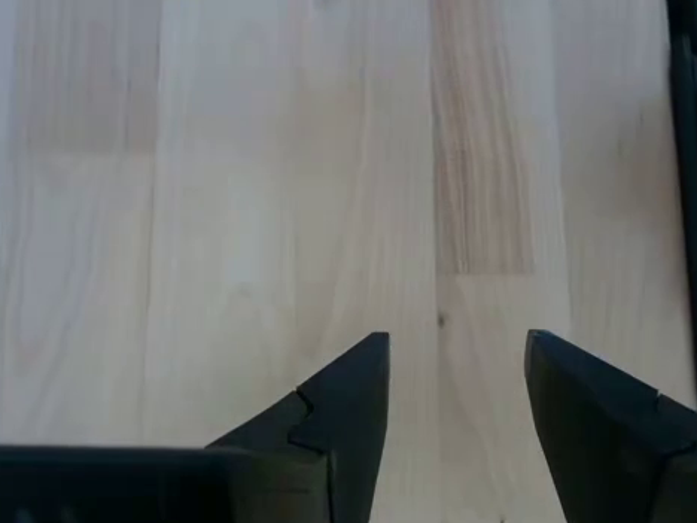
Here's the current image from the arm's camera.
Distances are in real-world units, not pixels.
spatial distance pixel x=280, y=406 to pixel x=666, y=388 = 15.5cm.
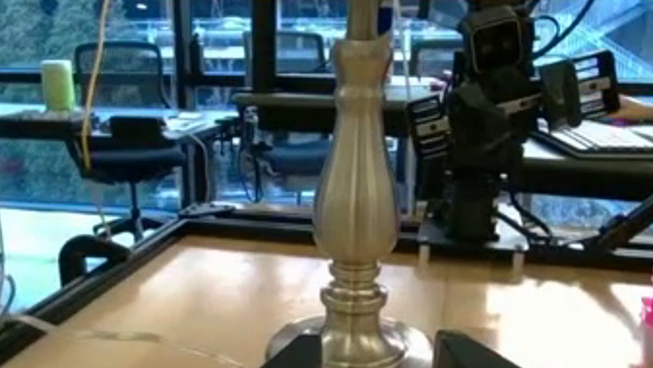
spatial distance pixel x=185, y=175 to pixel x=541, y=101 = 199.1cm.
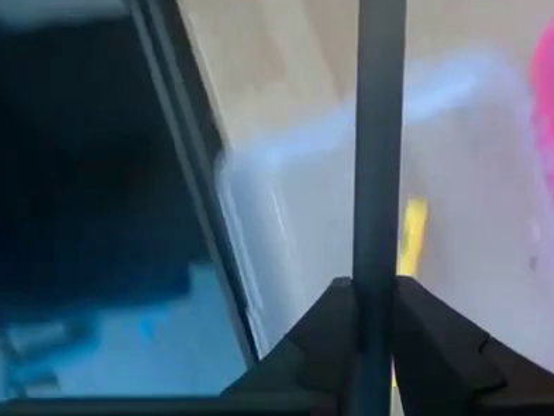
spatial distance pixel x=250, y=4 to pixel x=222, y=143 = 7.3cm.
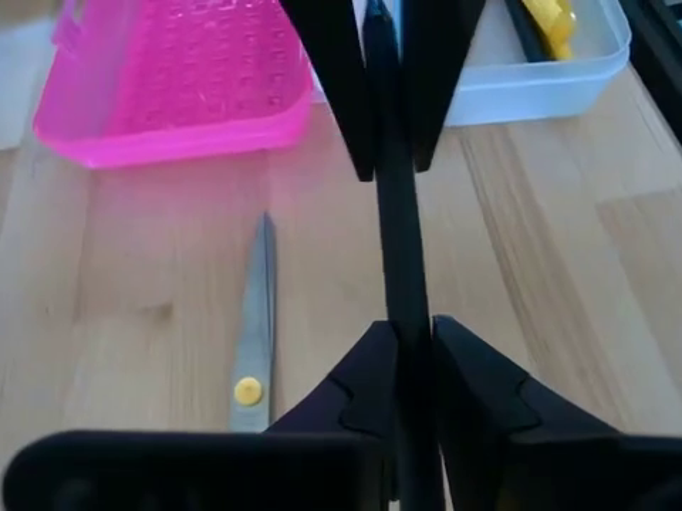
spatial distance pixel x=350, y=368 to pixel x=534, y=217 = 15.1cm.
